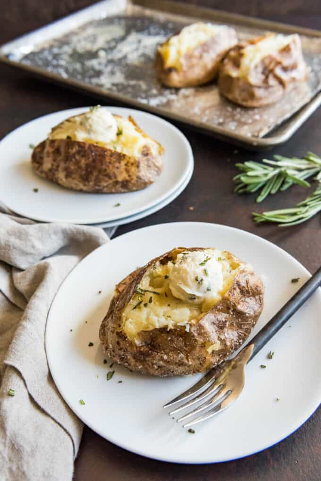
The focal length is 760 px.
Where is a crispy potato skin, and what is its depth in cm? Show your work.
Position in the image: (178, 340)
Edges: (103, 349), (262, 308)
Apparent span = √((262 - 103)² + (349 - 308)²) = 164 px
Real span ≈ 11.3 cm
Depth = focal length × real span / apparent span = 760 × 11.3 / 164 = 52.4 cm
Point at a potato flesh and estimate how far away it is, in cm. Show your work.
Position in the image: (168, 304)
Edges: (122, 323), (239, 264)
Apparent span = √((239 - 122)² + (323 - 264)²) = 131 px
Real span ≈ 9.1 cm
Depth = focal length × real span / apparent span = 760 × 9.1 / 131 = 52.8 cm
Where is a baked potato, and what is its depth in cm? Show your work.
Position in the image: (181, 312)
Edges: (103, 345), (259, 280)
Apparent span = √((259 - 103)² + (345 - 280)²) = 169 px
Real span ≈ 11.7 cm
Depth = focal length × real span / apparent span = 760 × 11.7 / 169 = 52.6 cm
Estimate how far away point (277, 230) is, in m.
0.682
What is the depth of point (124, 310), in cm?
53.5
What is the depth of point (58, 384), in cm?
52.3
